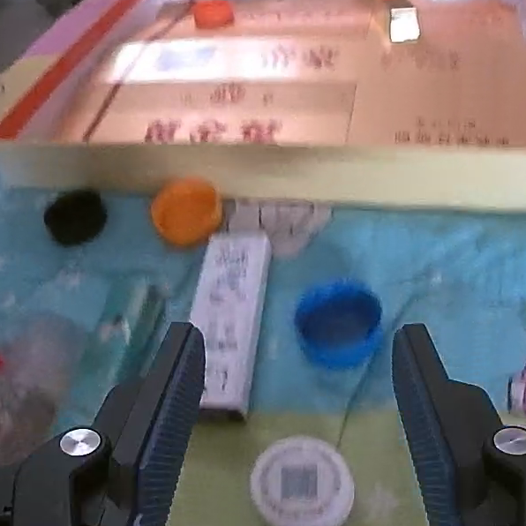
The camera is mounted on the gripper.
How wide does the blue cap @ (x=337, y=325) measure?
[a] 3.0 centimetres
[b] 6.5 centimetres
a
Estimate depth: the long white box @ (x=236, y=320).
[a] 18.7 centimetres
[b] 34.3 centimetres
a
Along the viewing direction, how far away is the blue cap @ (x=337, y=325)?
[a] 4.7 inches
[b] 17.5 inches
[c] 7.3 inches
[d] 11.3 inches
c
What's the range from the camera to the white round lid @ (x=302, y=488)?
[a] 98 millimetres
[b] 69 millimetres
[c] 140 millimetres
c
